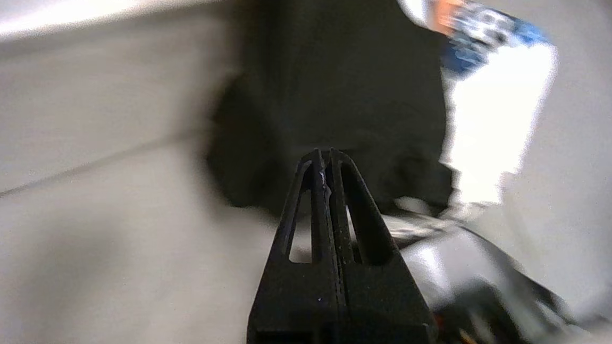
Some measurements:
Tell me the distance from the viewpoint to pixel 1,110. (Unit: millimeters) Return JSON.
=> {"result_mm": 646}
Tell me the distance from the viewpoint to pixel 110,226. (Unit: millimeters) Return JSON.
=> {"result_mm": 683}
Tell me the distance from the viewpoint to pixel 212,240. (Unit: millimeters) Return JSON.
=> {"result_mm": 744}
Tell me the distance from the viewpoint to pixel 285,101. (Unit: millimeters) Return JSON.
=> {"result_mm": 421}
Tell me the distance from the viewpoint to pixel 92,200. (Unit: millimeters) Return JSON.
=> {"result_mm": 678}
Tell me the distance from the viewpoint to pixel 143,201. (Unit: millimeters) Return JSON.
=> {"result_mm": 708}
